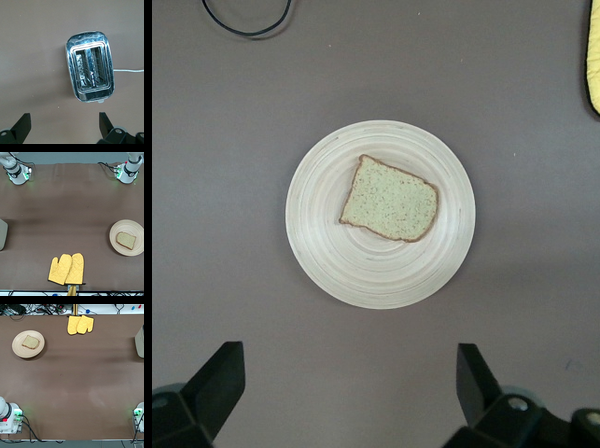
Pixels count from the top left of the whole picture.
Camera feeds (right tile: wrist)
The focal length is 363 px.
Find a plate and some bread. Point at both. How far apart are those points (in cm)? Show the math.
Plate: pixel (352, 271), depth ≈ 60.2 cm
Bread: pixel (389, 199), depth ≈ 57.9 cm
Offset in the image plane ≈ 13.2 cm
Depth offset = 60.2 - 57.9 = 2.3 cm
Total distance = √(offset in the image plane² + depth offset²) = √(13.2² + 2.3²) = 13.4 cm
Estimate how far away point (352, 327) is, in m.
0.63
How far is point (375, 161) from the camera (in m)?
0.57
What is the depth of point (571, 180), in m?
0.60
